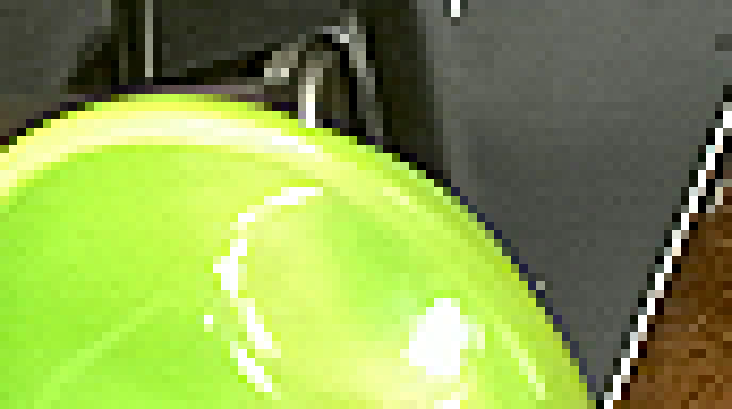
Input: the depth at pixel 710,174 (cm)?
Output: I'd say 36.5 cm.
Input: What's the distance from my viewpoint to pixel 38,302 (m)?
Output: About 0.160 m.
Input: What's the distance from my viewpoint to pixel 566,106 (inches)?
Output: That's 15.6 in.
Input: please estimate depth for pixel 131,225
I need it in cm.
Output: The camera is 16.2 cm from pixel 131,225.
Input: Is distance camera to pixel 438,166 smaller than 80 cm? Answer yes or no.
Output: Yes.
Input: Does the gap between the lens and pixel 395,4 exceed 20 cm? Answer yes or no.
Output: Yes.
